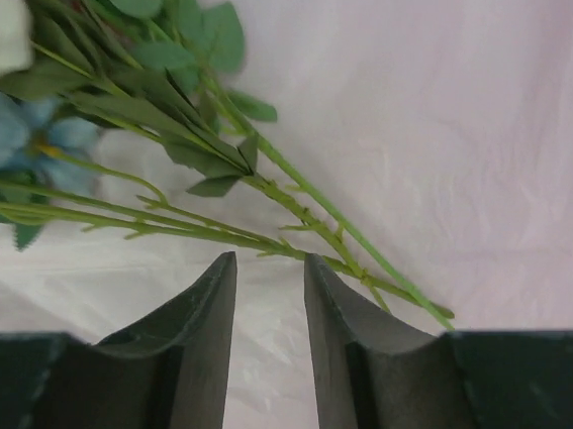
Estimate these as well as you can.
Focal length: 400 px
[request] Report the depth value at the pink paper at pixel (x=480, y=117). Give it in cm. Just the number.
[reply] 29
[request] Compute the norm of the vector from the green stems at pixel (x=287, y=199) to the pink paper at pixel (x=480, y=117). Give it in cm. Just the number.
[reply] 17
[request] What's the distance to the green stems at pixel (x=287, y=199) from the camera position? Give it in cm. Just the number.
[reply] 23
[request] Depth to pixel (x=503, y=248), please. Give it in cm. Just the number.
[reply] 32
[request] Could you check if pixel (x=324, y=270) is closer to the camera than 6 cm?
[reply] No
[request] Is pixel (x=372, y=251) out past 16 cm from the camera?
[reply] Yes
